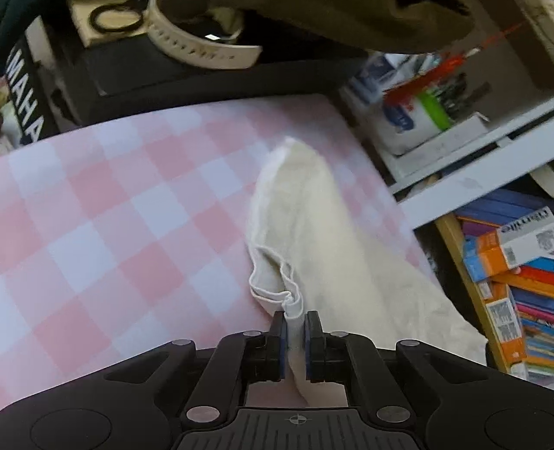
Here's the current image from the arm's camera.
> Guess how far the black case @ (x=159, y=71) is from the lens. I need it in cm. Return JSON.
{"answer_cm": 18}
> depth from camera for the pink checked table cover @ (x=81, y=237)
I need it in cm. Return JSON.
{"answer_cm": 13}
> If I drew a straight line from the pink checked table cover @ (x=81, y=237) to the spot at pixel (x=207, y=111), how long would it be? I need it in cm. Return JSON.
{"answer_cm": 13}
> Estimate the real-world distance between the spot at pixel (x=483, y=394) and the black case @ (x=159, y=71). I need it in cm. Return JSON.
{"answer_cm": 22}
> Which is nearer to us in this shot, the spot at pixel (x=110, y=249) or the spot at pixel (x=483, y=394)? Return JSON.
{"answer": "spot at pixel (x=483, y=394)"}
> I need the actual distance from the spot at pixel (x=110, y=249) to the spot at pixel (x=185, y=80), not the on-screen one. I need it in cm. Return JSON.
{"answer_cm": 12}
